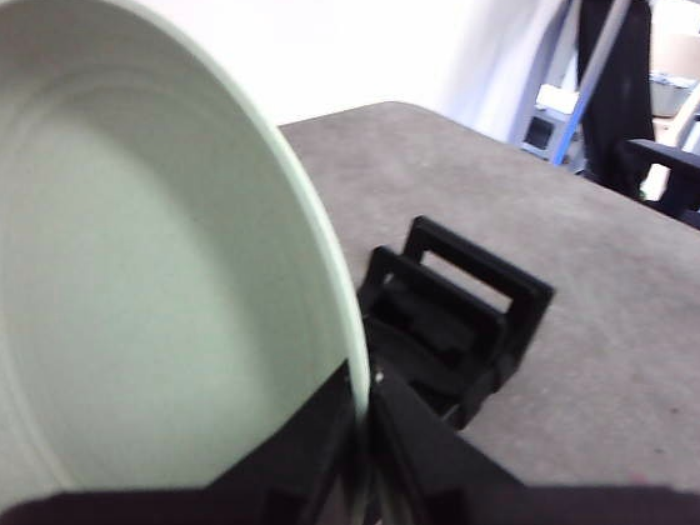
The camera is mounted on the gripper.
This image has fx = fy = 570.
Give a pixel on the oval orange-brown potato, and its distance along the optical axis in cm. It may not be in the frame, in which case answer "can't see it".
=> can't see it
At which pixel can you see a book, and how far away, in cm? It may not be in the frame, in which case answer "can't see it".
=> can't see it
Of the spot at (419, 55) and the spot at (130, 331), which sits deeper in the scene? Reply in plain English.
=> That's the spot at (419, 55).
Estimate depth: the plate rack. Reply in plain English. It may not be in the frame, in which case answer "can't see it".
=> It's about 39.4 centimetres away.
